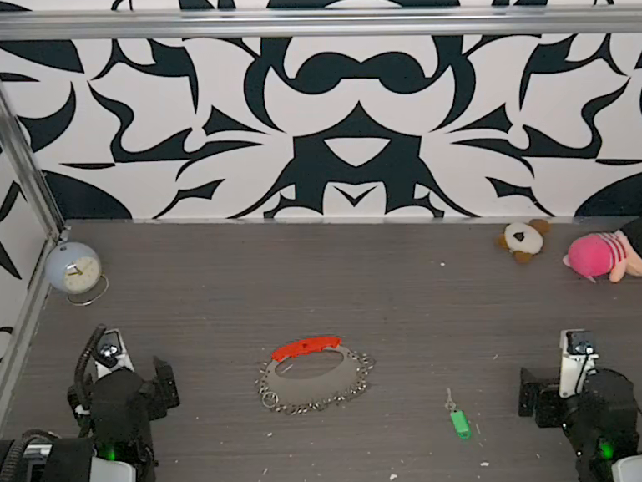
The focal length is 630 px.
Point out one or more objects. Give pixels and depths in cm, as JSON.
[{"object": "key with green tag", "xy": [460, 421], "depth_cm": 97.3}, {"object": "brown white plush dog", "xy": [523, 241], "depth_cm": 118.2}]
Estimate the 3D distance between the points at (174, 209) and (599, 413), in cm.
87.5
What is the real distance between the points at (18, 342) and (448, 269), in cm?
78.9
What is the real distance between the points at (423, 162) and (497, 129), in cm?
14.3
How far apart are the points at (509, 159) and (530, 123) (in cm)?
8.1
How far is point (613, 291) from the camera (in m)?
1.140
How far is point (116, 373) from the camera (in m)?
0.769
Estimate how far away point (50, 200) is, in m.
1.229
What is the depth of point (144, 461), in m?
0.754
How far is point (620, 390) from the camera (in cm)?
75.2
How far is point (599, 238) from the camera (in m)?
1.129
